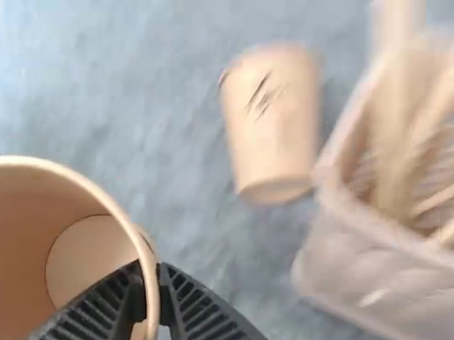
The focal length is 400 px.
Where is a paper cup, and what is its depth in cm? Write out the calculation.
Position in the image: (269, 87)
Opposite edges: (227, 130), (317, 118)
Size in pixels = sqrt((317 - 227)^2 + (130 - 118)^2) = 91 px
Physical size ≈ 6.3 cm
Depth = focal length * physical size / size in pixels = 400 * 6.3 / 91 = 27.7 cm
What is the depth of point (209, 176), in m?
0.33
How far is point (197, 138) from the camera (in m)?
0.34
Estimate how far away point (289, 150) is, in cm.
26.1
